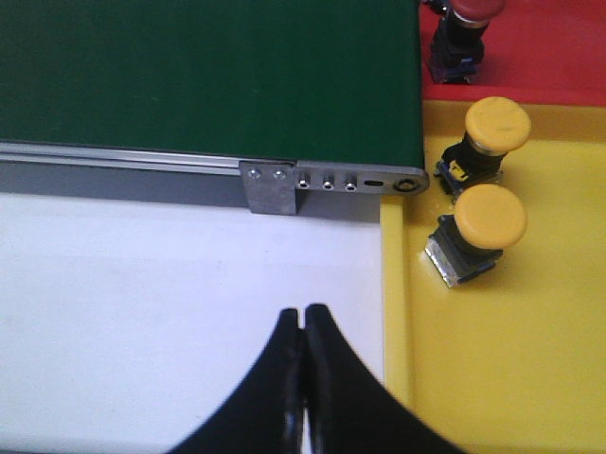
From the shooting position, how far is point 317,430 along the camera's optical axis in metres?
0.08

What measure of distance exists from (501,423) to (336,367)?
243 millimetres

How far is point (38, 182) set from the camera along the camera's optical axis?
346 millimetres

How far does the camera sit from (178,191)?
34.4 cm

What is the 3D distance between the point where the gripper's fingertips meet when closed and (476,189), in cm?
17.5

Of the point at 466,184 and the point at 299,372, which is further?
the point at 466,184

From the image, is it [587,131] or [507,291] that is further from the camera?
[587,131]

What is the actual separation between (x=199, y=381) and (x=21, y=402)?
10.8 centimetres

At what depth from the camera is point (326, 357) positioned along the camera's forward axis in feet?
0.28

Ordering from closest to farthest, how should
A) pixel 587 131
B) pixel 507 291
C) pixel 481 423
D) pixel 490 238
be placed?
pixel 490 238, pixel 481 423, pixel 507 291, pixel 587 131

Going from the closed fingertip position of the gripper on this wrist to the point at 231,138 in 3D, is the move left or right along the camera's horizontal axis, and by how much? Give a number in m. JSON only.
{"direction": "left", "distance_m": 0.044}

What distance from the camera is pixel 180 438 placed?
27.7cm

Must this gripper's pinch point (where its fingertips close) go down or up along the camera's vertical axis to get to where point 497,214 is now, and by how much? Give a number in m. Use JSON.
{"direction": "up", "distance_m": 0.033}

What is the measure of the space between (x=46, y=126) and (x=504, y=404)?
0.32 meters

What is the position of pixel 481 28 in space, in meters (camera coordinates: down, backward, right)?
(-0.131, -0.330, 0.127)

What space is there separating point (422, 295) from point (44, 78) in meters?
0.28

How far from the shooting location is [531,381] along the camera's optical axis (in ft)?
0.94

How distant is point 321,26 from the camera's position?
0.32 meters

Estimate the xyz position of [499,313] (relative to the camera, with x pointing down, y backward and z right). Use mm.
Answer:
(63, -304, 129)

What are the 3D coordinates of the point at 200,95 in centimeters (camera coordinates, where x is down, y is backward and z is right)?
(-7.6, -29.5, -6.3)

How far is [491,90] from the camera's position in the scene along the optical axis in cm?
34.4

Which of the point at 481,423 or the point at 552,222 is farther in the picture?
the point at 552,222

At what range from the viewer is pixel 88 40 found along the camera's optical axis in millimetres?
313

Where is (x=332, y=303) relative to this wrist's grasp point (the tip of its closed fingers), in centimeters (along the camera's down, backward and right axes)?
(2.6, -19.4, 1.9)

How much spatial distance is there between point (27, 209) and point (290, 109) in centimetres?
20.7

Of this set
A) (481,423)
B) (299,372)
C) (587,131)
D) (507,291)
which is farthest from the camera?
(587,131)

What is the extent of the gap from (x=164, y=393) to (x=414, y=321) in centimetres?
16.3
